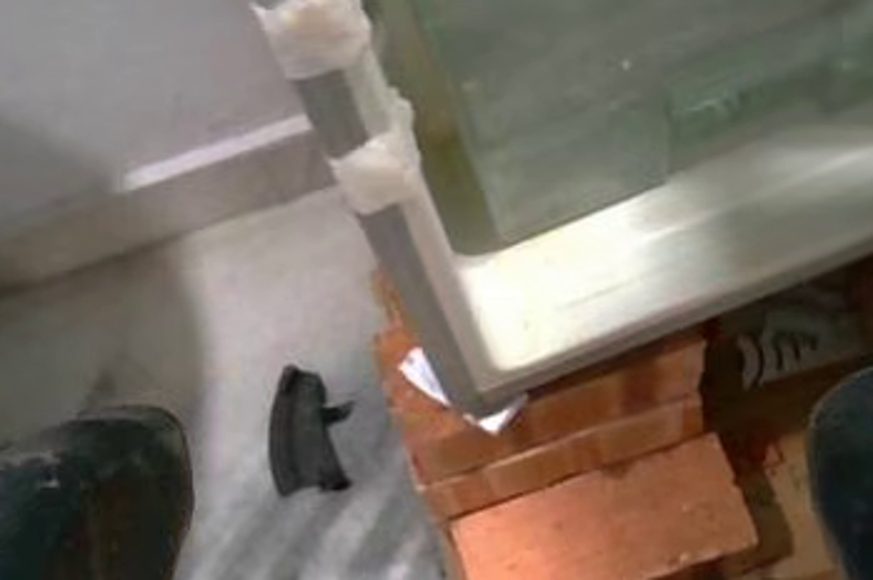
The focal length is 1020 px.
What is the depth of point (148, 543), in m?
0.089
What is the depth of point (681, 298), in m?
0.606
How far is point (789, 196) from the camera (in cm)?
61.7
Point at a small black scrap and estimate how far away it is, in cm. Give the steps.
Location: (303, 458)
Endpoints: (310, 373), (310, 486)
Size in pixels = 486 - 373 = 113 px
Physical size ≈ 10.6 cm
Distance from the camera = focal length · physical size / size in pixels = 1020 · 10.6 / 113 = 95.7 cm
